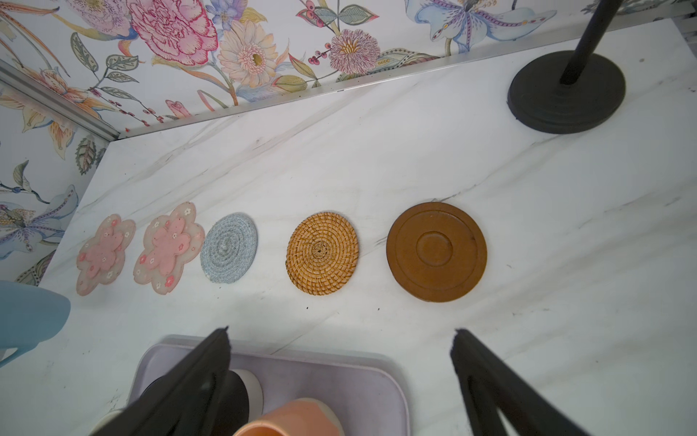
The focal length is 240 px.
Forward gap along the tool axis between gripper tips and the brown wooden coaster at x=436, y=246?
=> 0.175 m
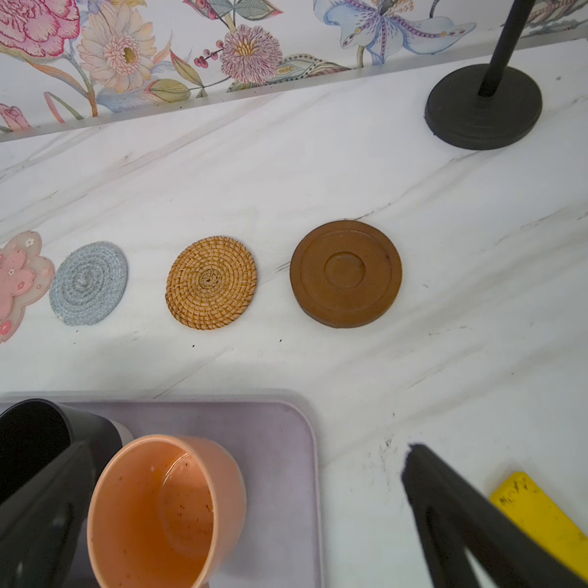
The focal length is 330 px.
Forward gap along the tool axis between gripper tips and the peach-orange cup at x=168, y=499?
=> 0.114 m
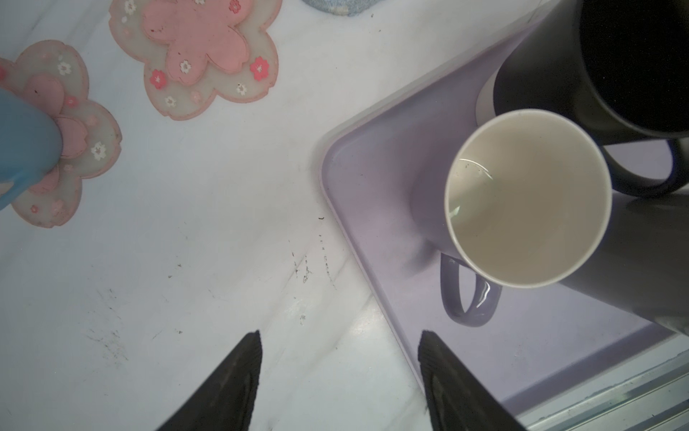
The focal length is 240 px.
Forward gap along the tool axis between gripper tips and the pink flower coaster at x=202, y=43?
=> 0.190 m
